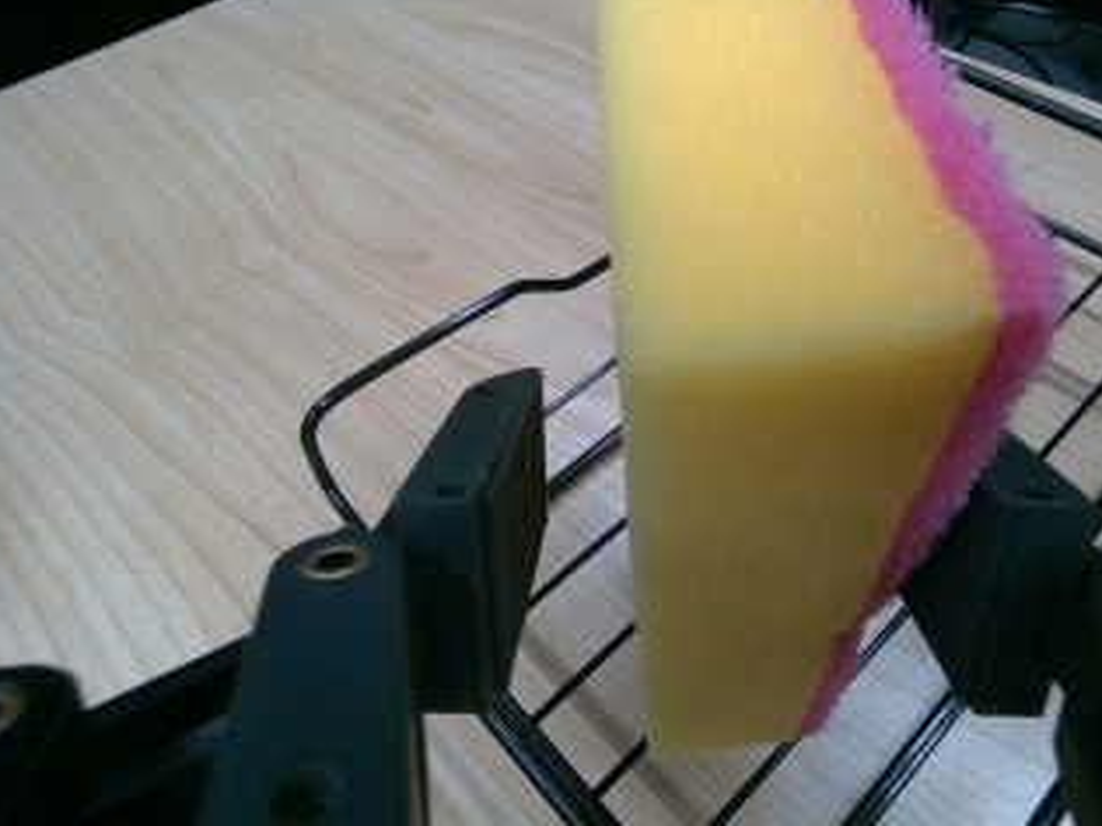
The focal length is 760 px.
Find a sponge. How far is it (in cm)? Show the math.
Pixel: (841, 292)
Endpoints: (622, 371), (1045, 344)
Apparent size = sqrt((1045 - 622)**2 + (371 - 344)**2) = 424 px
True size ~ 2.7 cm
Depth = focal length * true size / apparent size = 760 * 2.7 / 424 = 4.8 cm
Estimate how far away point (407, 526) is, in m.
0.075
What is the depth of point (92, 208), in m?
0.297
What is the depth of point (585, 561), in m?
0.195
